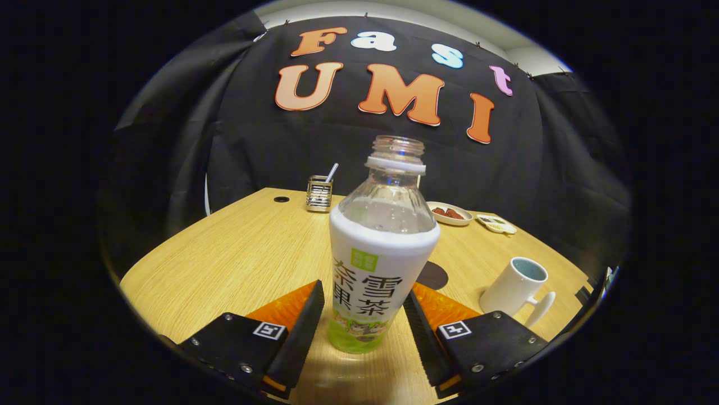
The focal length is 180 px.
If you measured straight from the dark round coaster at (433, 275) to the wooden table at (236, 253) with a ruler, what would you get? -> 33.6 cm
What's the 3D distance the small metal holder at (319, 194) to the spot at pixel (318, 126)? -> About 33.7 cm apart.
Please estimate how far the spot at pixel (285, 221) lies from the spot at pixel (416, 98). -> Around 67.1 cm, point to point.
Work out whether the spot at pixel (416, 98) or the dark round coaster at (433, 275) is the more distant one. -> The spot at pixel (416, 98), it's more distant.
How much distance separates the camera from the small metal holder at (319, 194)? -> About 48.4 cm.
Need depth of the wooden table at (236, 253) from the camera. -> It's 24.6 cm away.
